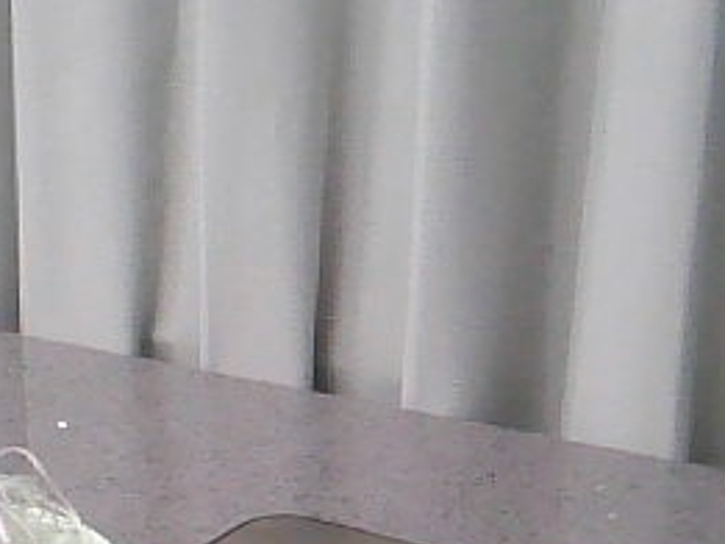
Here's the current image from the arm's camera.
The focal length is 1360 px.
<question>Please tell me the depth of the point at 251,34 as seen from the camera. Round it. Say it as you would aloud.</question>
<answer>eighty-three centimetres</answer>
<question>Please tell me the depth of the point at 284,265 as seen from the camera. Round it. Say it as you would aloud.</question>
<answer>eighty-six centimetres</answer>
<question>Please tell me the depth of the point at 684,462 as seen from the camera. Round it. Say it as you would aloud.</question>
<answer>seventy-six centimetres</answer>
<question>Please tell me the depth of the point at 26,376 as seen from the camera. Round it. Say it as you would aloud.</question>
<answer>eighty-seven centimetres</answer>
